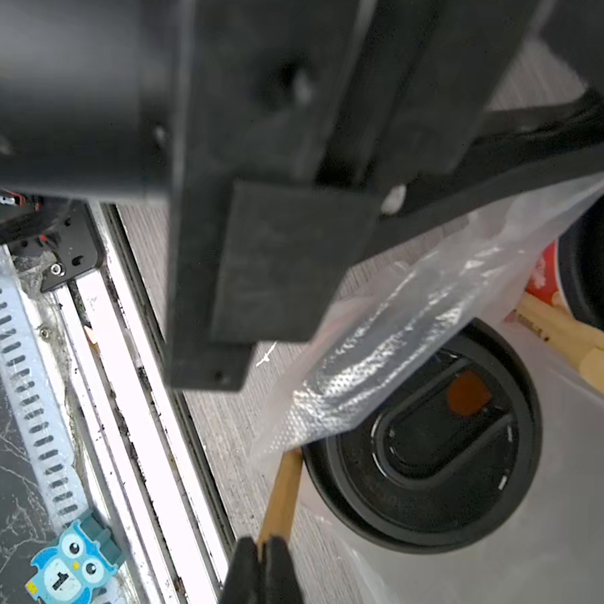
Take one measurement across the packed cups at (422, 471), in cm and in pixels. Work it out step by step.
Real size ≈ 7.8 cm
Edges: (350, 526), (534, 388)
Size in pixels = √((534 − 350)² + (526 − 388)²) = 230 px
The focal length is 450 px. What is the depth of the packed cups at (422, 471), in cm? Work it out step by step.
Distance = focal length × real size ÷ size in pixels = 450 × 7.8 ÷ 230 = 15.3 cm
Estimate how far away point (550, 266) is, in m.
0.178
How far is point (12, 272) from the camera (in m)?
0.368
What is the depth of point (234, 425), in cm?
34.8
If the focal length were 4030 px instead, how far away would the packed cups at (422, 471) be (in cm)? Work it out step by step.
Distance = focal length × real size ÷ size in pixels = 4030 × 7.8 ÷ 230 = 136.7 cm
